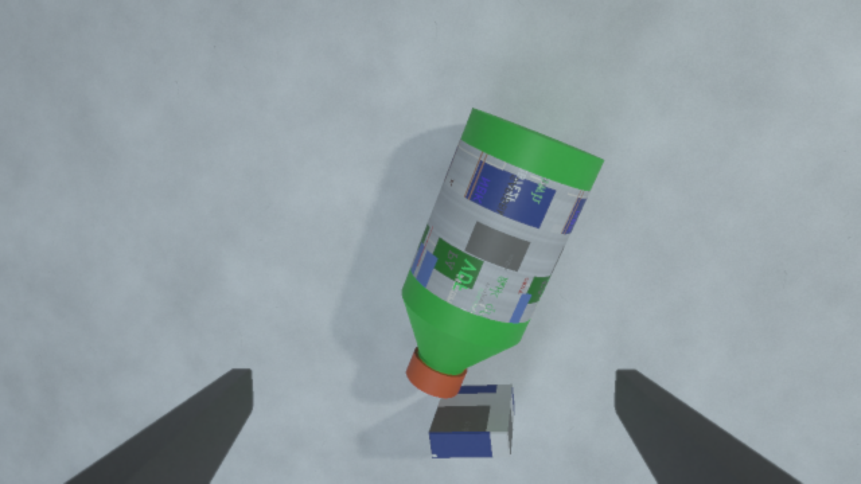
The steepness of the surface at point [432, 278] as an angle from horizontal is 35°.
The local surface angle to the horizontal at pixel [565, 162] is 28°.
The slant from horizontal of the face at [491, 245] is 1°.
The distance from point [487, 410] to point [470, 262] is 9.6 cm.
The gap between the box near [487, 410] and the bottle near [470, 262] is 1.2 cm.
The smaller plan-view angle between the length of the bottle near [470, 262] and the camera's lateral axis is 69°.
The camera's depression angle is 74°.
